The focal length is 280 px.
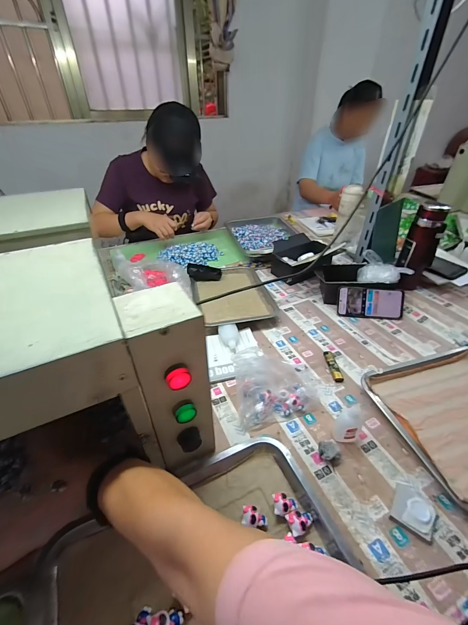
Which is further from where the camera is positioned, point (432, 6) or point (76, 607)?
point (432, 6)

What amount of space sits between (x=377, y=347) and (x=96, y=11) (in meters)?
2.062

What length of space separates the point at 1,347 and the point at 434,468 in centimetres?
56.7

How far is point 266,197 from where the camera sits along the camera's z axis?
7.918 feet

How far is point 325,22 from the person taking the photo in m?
1.552

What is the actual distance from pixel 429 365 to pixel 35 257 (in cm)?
75.0

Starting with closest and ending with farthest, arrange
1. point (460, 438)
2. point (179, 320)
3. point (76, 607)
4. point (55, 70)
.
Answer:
point (179, 320) < point (76, 607) < point (460, 438) < point (55, 70)

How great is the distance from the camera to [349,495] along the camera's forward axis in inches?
15.92

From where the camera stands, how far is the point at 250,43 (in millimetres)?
1830

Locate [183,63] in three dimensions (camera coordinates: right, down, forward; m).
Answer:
(-0.303, -1.475, 1.655)

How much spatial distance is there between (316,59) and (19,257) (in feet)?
6.879

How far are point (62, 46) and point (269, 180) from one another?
1.507 meters

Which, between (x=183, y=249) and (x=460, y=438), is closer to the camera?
(x=460, y=438)

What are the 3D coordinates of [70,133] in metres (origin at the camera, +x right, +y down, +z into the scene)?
(-0.915, -1.004, 1.562)

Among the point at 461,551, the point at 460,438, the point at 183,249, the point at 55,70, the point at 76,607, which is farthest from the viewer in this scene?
the point at 55,70

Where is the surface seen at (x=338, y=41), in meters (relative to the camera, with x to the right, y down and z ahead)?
(0.601, -1.549, 1.596)

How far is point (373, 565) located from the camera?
34.3 centimetres

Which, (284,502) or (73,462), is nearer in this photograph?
(284,502)

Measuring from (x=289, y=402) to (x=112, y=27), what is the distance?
2065mm

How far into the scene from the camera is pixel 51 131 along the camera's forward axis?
1.534 meters

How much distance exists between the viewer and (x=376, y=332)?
678mm

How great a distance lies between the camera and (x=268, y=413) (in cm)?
49.9

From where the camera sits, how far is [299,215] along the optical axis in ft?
4.190
